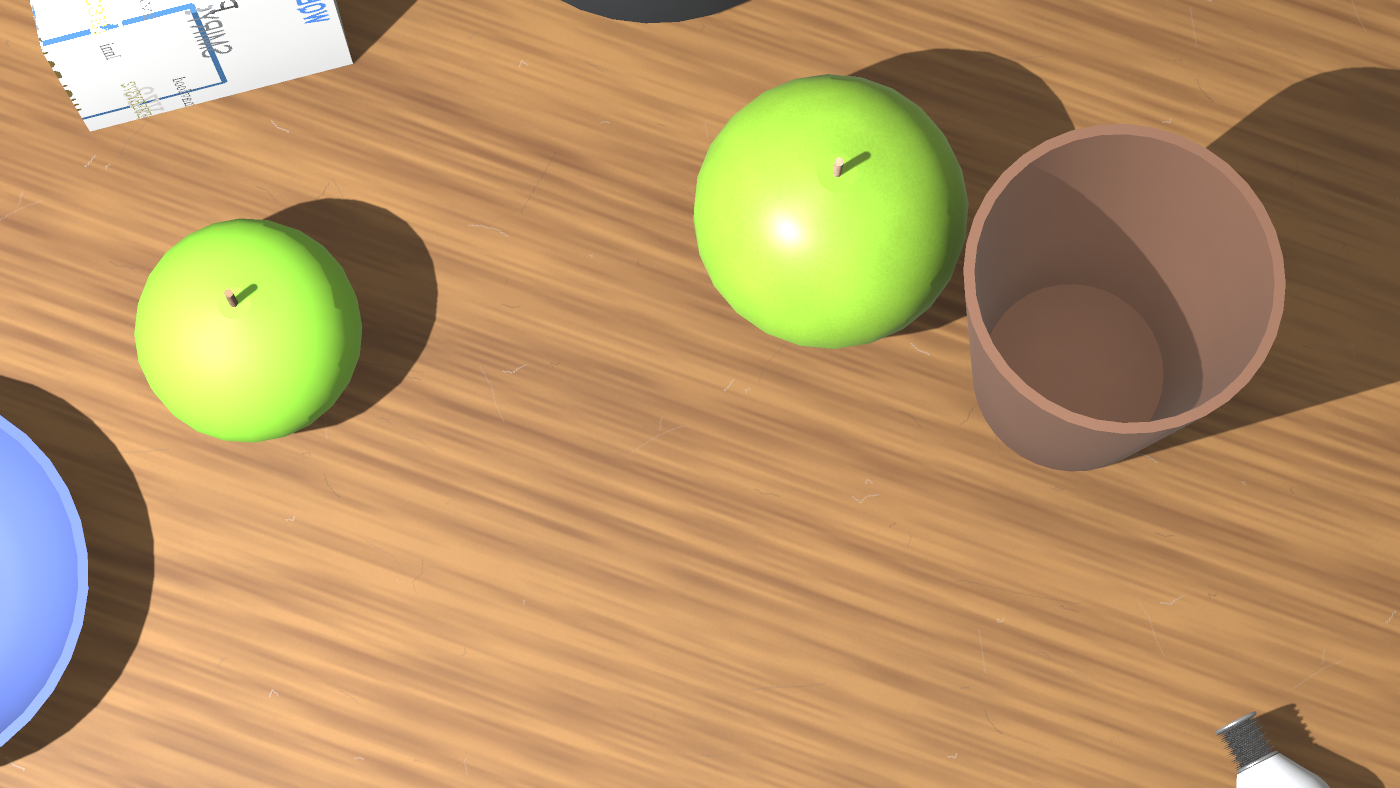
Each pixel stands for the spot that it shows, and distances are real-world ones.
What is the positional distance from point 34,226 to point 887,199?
0.270m

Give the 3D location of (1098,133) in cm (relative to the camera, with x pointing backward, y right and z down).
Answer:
(-79.9, 10.9, -7.2)

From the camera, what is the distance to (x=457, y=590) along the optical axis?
876 mm

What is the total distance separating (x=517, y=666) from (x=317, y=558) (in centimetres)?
6.9

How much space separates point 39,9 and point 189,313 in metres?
0.099

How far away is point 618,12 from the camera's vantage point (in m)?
0.910

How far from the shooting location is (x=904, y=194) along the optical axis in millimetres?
833

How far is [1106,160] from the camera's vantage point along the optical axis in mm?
814

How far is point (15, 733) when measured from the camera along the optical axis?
2.732 ft

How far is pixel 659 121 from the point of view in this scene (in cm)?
91.2

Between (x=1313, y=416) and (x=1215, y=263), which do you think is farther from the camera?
(x=1313, y=416)

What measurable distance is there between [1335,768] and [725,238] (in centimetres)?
24.1

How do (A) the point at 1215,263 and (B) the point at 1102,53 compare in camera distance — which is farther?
(B) the point at 1102,53

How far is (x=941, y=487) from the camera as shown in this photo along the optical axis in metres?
0.885

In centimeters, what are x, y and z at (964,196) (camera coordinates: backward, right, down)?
(-85.5, 7.8, -5.8)

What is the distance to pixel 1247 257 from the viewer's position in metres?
0.808
